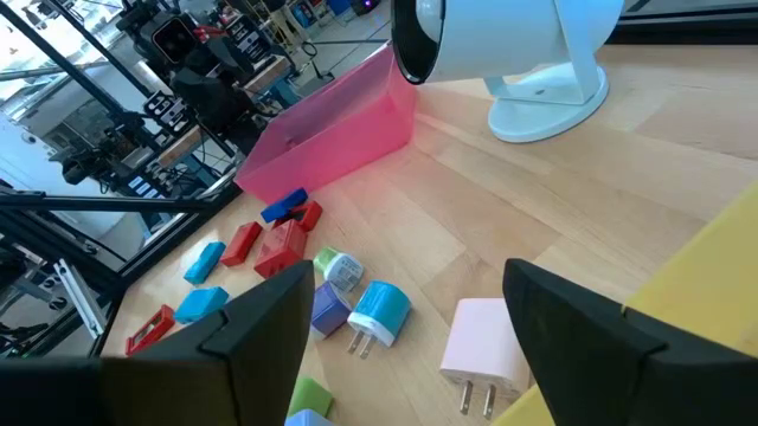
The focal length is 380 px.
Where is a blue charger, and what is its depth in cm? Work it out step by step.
Pixel: (377, 317)
Edge pixels: (353, 310), (398, 332)
Apparent size = √((398 - 353)² + (332 - 310)²) = 50 px
Physical size ≈ 3.3 cm
Distance from the camera = focal length · physical size / apparent size = 380 · 3.3 / 50 = 25.1 cm
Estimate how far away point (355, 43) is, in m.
3.723
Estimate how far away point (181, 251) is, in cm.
65.6
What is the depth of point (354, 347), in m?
0.281
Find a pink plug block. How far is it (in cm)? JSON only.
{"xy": [482, 360], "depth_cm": 18.9}
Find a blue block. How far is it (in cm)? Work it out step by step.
Pixel: (198, 271)
Edge pixels: (191, 282), (220, 243)
Apparent size = √((220 - 191)² + (282 - 243)²) = 49 px
Physical size ≈ 6.4 cm
Distance from the camera = focal length · physical size / apparent size = 380 · 6.4 / 49 = 49.6 cm
